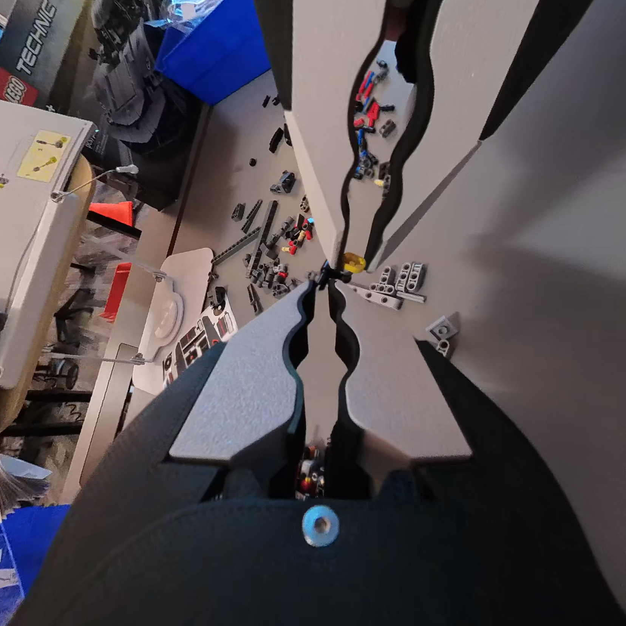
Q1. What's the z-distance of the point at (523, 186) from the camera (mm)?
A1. 207

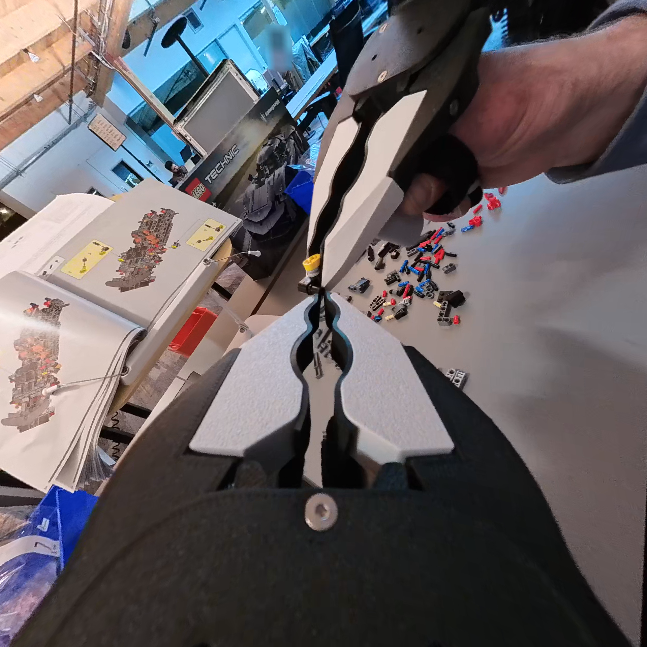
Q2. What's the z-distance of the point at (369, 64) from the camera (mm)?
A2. 154

